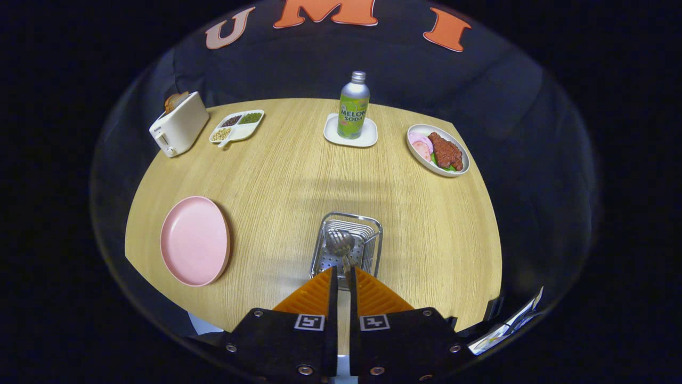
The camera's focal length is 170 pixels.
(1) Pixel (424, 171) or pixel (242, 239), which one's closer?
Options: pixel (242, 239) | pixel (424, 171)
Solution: pixel (242, 239)
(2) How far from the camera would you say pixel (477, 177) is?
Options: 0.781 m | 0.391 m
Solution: 0.391 m
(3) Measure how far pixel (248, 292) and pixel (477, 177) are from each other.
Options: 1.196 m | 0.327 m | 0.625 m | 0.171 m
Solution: 0.625 m
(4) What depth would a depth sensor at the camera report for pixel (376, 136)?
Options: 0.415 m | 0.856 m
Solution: 0.415 m
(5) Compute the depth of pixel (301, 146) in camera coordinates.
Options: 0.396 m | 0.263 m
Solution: 0.396 m
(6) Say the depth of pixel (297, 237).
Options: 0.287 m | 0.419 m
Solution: 0.287 m
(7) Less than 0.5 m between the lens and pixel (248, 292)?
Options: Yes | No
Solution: Yes
